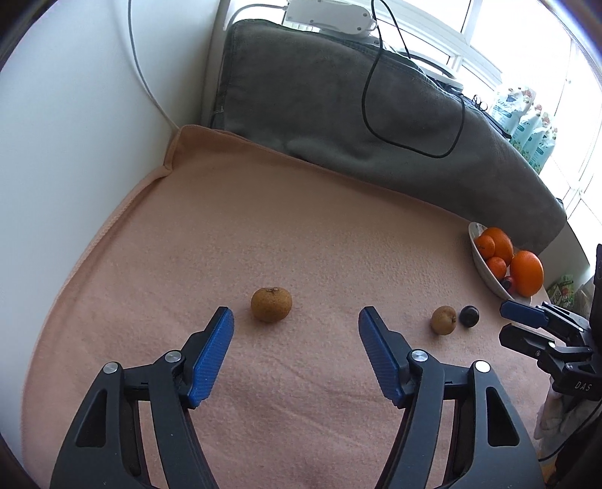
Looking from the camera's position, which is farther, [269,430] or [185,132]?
[185,132]

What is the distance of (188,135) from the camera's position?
0.777ft

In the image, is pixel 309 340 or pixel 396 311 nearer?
pixel 309 340

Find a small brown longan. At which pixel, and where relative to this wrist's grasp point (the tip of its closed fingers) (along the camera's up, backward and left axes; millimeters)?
(272, 304), offset (-1, -16, 16)

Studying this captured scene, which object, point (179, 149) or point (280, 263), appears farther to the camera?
point (179, 149)

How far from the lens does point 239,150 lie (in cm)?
27.5

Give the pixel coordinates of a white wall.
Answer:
[94, 132]

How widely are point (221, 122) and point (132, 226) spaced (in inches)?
7.32

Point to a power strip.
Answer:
(327, 15)

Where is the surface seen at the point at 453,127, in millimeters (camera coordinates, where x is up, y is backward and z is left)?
(174, -238, -223)

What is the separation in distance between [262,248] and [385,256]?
0.130 m

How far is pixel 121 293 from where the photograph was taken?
13.3 cm

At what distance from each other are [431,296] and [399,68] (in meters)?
0.270

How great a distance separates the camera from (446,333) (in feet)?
0.558

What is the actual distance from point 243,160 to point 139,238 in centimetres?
16.7

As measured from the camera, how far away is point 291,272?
0.192 metres

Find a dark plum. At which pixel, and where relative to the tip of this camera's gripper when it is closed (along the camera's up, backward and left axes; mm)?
(469, 315), offset (-36, -61, -187)

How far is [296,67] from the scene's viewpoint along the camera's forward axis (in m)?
0.224

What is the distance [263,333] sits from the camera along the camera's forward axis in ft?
0.491

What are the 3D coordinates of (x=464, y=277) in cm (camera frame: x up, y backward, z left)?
(-3.7, -25.6, -23.1)

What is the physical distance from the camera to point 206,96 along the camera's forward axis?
10.04 inches

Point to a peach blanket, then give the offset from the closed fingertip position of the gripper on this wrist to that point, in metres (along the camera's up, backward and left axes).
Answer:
(301, 232), offset (0.052, -0.096, -0.005)
